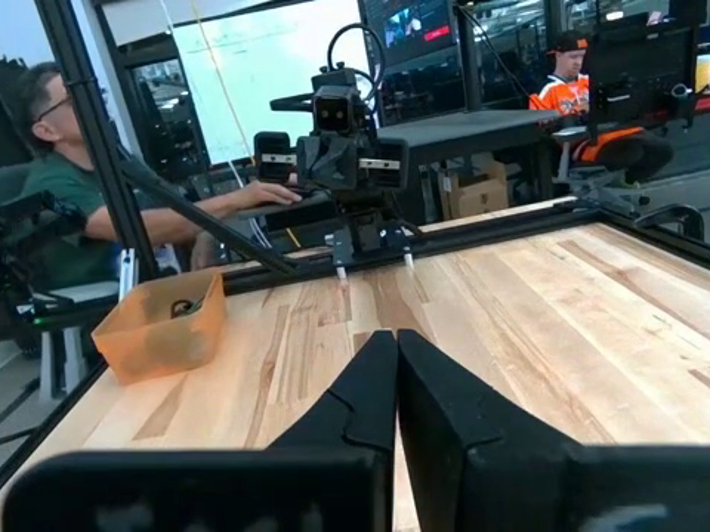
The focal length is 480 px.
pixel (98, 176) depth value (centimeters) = 70.2
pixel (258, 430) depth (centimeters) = 41.5
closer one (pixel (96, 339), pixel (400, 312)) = pixel (96, 339)
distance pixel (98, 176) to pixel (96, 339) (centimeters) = 30.9
